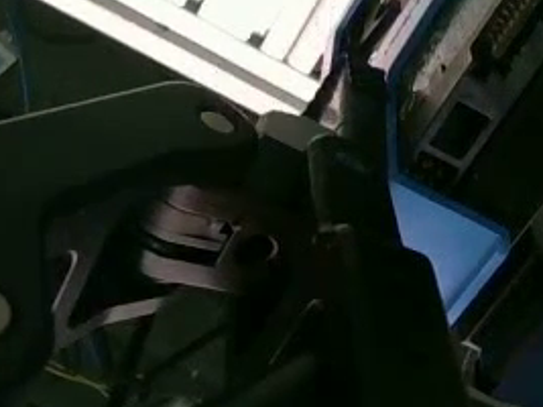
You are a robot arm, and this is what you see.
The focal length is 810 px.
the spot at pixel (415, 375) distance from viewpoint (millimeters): 78
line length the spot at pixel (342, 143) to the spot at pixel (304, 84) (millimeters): 367
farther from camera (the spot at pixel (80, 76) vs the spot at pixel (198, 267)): spot at pixel (80, 76)
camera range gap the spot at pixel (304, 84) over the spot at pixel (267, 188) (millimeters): 365
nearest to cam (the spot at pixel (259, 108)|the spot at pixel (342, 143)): spot at pixel (342, 143)
